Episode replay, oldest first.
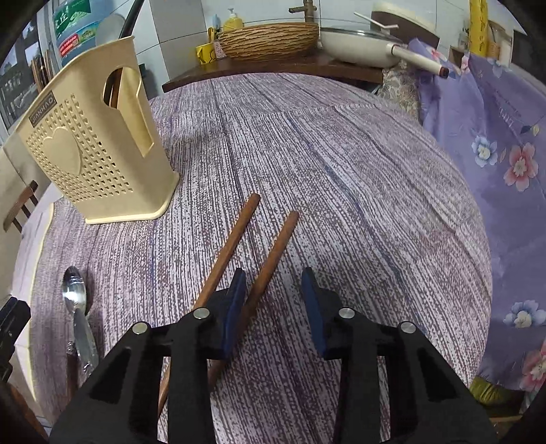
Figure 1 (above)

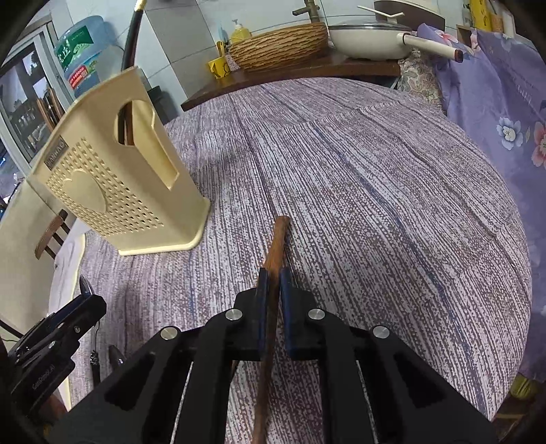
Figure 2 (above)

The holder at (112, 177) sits 4.3 inches from the camera.
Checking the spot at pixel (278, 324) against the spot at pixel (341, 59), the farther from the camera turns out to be the spot at pixel (341, 59).
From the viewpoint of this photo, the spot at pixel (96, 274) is 7.8 inches away.
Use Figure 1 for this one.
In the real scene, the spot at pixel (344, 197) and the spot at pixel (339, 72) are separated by 21.6 inches, point to point.
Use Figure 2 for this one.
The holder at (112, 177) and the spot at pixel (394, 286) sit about 7.7 inches from each other.
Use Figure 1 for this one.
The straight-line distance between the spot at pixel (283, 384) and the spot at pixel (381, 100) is 16.2 inches.
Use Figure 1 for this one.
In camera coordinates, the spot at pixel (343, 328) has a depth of 2.7 inches.
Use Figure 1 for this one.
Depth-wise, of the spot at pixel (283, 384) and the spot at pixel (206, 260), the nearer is the spot at pixel (283, 384).
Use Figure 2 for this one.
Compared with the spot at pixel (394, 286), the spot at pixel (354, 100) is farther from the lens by 6.6 inches.
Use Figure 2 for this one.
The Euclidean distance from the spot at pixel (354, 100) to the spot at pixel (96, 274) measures 17.9 inches.
